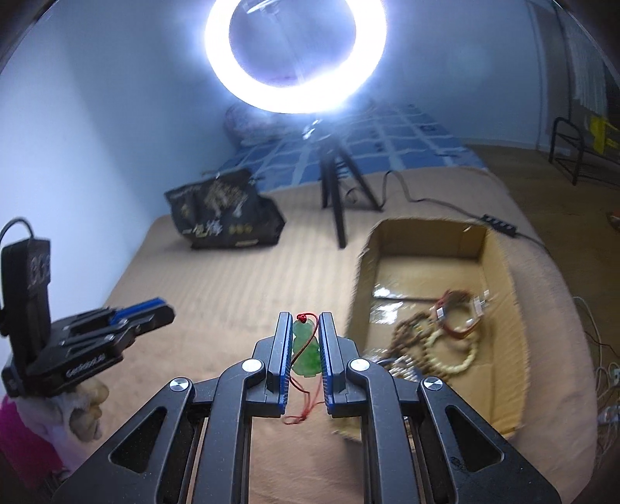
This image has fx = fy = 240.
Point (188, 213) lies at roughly 455 mm from the camera.
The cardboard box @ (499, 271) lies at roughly 214 mm from the camera.
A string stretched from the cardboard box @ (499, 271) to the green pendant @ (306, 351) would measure 253 mm.
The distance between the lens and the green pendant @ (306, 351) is 114 mm.
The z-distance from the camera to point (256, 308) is 344 mm.
